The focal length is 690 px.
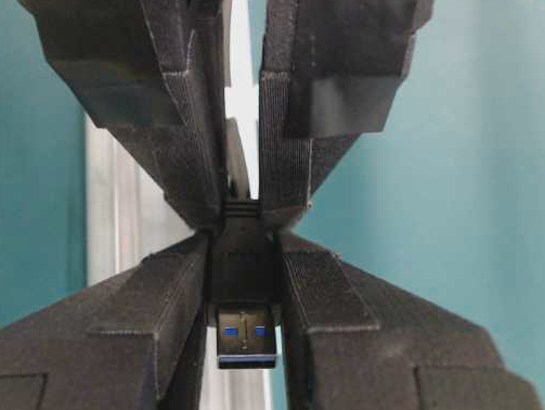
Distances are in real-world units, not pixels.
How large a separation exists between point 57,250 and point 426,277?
14.3cm

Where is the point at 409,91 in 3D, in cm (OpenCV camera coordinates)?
(5.5, -4.6, 28.0)

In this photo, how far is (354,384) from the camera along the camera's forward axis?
2.79 inches

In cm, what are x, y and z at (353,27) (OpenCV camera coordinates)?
(1.0, -2.2, 8.6)

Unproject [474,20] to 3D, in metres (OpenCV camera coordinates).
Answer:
(0.084, -0.077, 0.288)

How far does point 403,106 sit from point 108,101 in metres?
0.197

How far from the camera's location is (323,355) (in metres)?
0.076

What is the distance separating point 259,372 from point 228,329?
4.06 inches

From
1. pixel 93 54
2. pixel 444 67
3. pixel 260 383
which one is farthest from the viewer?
pixel 444 67

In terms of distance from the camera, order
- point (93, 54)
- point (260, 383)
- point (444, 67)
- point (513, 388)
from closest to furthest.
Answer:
point (513, 388), point (93, 54), point (260, 383), point (444, 67)

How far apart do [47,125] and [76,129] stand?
0.49 inches

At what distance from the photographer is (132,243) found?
25.1 centimetres

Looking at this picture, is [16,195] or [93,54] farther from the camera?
[16,195]

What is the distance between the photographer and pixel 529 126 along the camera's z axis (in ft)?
0.906

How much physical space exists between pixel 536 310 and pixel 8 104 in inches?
8.84

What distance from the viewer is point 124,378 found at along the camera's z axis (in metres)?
0.073

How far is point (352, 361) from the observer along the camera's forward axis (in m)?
0.075

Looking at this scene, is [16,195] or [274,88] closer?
[274,88]

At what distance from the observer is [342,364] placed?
0.074 metres

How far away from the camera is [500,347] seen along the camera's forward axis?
0.255 m

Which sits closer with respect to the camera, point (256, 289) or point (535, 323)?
point (256, 289)

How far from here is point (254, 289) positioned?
141 millimetres

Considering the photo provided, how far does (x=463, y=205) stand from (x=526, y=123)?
4.3 centimetres
